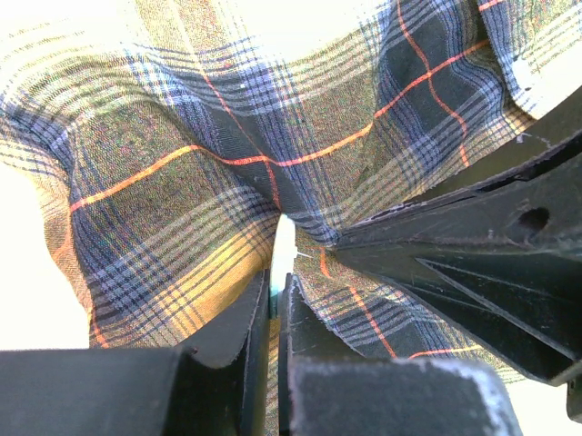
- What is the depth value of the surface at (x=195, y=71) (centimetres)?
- roughly 11.8 centimetres
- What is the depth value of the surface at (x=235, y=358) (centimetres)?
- roughly 6.3 centimetres
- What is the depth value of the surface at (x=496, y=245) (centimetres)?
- roughly 7.5 centimetres
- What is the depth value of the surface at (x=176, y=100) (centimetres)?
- roughly 11.3 centimetres
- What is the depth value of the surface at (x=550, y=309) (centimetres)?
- roughly 9.1 centimetres
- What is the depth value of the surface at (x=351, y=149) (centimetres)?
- roughly 13.1 centimetres
